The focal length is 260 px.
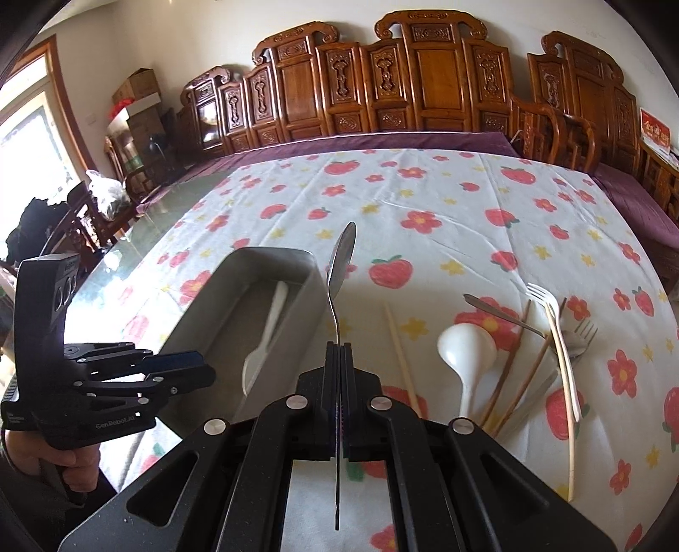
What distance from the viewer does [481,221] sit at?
0.322 meters

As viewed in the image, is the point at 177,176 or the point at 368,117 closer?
the point at 368,117

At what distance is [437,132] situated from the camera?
3.087 feet

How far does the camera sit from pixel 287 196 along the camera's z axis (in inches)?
19.12

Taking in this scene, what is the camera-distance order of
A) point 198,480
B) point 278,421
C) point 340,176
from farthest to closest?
point 340,176 → point 278,421 → point 198,480

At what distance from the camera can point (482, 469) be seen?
46 mm

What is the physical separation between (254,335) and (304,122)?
4.244 feet

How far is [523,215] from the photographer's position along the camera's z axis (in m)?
0.315

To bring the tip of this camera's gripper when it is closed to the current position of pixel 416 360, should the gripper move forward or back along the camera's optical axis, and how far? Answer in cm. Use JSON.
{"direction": "forward", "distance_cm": 8.6}

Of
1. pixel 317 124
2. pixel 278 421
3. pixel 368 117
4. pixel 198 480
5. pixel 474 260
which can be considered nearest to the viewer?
pixel 198 480

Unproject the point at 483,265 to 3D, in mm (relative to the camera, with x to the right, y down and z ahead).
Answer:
(170, -25, 270)

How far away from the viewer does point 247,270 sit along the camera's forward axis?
0.309 metres

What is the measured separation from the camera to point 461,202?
36.2 centimetres

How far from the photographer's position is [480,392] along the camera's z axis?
181 mm

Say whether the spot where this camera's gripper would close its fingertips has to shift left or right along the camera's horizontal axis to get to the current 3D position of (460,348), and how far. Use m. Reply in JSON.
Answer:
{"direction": "right", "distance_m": 0.097}

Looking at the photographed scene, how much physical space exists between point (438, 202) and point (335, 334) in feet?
0.874

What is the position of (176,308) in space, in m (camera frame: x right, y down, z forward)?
(-0.237, 0.032, 0.331)

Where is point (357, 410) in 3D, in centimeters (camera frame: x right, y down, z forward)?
(0.6, 4.0, 7.8)

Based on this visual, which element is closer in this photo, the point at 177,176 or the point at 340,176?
the point at 340,176

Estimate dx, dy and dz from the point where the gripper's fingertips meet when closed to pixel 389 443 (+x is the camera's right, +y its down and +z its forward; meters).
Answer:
(0.014, 0.008, -0.065)

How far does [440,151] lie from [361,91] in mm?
784

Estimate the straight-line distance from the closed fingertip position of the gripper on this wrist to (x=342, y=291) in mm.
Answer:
162

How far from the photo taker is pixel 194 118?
4.428 feet

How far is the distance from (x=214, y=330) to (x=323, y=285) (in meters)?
0.139

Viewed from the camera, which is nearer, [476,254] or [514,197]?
[476,254]

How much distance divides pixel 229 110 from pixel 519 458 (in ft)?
6.080

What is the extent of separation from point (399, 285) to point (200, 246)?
36.2 centimetres
